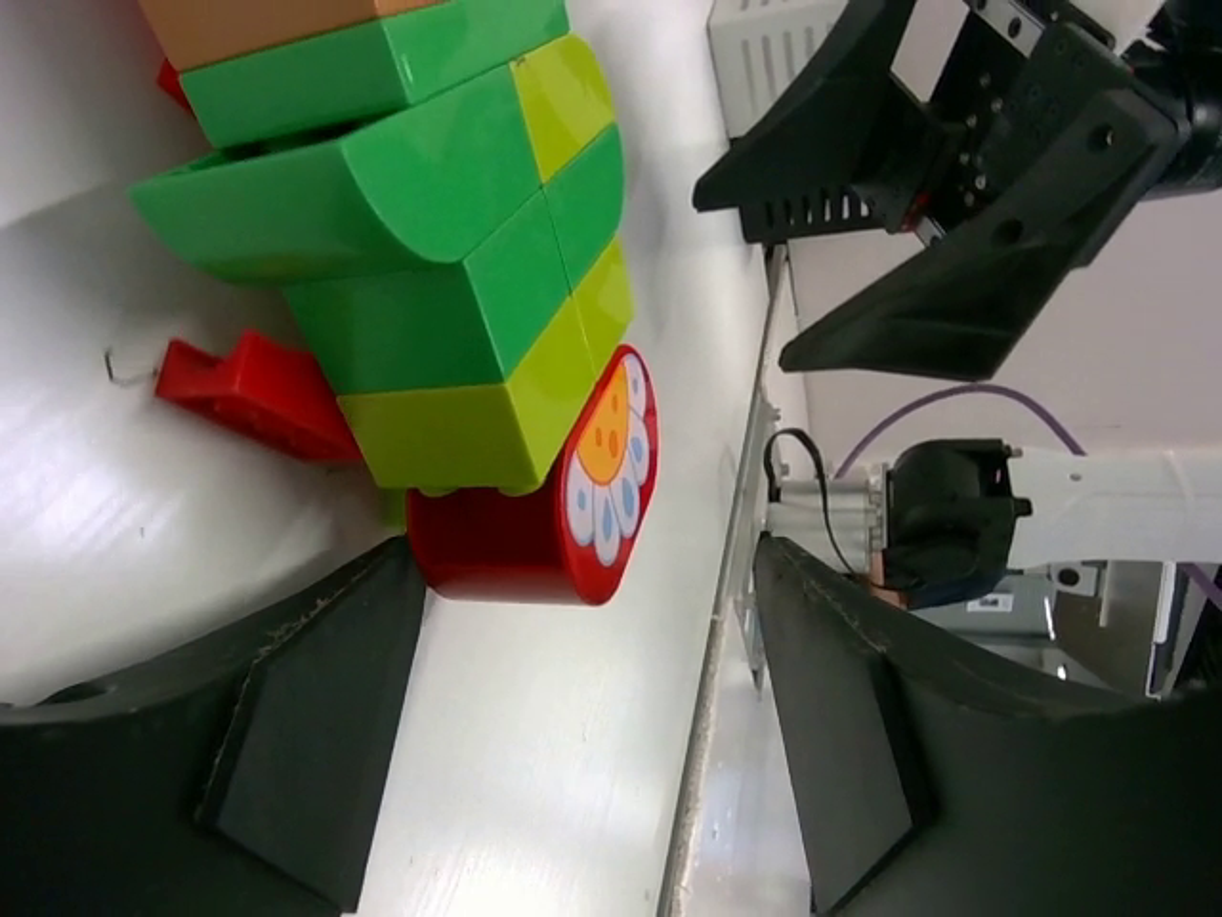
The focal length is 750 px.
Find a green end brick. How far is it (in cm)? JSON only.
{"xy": [405, 191], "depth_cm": 8.9}
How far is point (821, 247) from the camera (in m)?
0.719
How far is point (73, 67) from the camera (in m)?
0.099
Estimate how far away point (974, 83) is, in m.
0.278
